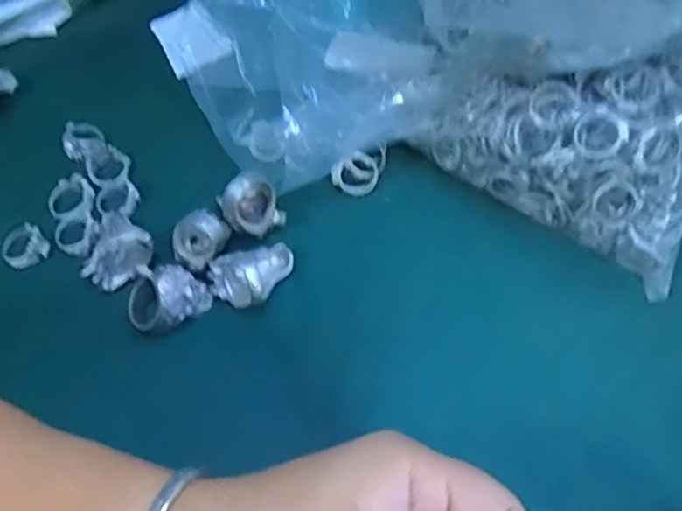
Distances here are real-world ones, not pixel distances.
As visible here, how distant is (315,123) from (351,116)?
0.02m

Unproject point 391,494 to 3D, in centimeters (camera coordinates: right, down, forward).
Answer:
(1.4, 6.8, 19.4)

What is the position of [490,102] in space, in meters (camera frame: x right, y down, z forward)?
(0.070, -0.072, 0.320)

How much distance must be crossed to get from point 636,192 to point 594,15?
0.08 meters

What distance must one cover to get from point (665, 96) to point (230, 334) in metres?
0.23

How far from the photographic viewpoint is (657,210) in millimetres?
311

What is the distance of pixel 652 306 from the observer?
32.1 cm

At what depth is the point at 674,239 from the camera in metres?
0.32

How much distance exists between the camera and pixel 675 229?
314 millimetres

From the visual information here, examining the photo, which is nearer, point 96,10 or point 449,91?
point 449,91

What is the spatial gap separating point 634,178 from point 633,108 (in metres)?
0.03

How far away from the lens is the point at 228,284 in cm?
32.0

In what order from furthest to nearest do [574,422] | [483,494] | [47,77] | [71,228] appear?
[47,77] > [71,228] > [574,422] > [483,494]

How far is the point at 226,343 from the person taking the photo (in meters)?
0.32

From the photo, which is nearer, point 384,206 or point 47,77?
point 384,206

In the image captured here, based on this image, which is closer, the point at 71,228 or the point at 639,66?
the point at 639,66

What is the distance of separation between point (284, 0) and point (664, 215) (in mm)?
205

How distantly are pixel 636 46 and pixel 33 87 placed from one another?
1.108 ft

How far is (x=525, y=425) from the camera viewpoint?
28.3 cm

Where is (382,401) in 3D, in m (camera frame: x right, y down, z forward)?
(0.018, 0.062, 0.291)

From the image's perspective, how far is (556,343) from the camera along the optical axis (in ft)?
1.00

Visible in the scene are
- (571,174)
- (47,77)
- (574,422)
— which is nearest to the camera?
(574,422)

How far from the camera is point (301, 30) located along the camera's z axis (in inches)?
12.97
